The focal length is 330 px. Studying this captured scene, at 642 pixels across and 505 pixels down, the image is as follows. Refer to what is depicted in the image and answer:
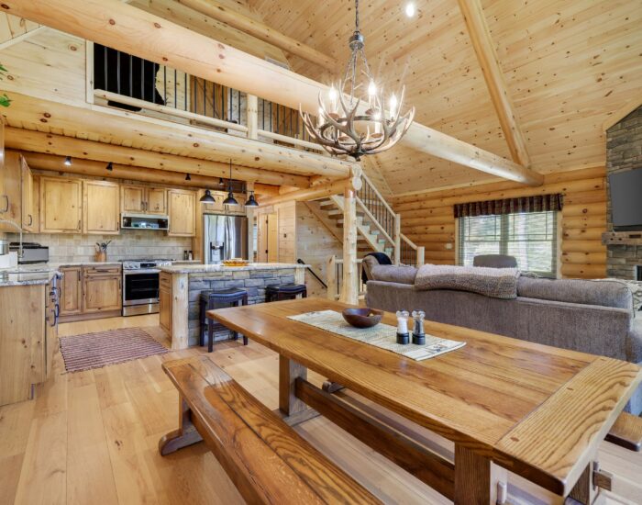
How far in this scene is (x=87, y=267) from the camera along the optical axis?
5273 millimetres

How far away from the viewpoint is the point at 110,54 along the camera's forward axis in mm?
4879

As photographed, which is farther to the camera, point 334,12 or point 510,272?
point 334,12

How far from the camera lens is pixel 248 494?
1.12 meters

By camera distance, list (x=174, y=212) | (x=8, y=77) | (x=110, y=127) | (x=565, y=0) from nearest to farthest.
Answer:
(x=8, y=77) < (x=110, y=127) < (x=565, y=0) < (x=174, y=212)

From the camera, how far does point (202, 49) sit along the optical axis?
248 centimetres

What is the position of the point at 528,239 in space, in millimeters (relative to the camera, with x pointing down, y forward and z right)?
(-273, 6863, 4267)

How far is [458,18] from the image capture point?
16.5 feet

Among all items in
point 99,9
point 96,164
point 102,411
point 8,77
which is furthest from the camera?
point 96,164

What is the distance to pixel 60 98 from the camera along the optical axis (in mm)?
3342

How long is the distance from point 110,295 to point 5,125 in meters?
2.80

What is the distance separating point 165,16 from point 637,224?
8.52 m

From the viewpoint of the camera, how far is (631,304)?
2285 millimetres

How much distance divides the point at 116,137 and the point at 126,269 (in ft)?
8.10

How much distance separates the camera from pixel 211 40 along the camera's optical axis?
250 centimetres

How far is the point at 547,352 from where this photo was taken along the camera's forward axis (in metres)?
1.48

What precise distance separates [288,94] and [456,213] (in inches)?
232

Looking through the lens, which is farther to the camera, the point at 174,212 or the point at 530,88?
the point at 174,212

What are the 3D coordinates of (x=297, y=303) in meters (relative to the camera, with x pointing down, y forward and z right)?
(0.41, 2.66, -0.19)

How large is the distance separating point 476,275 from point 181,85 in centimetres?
611

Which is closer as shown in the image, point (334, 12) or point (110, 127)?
point (110, 127)

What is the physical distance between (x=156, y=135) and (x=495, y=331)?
416 cm

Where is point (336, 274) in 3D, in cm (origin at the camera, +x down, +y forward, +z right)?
(46, 691, 31)
